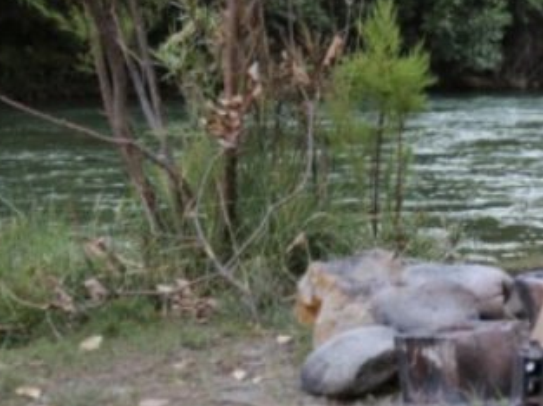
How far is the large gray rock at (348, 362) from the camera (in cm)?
603.9
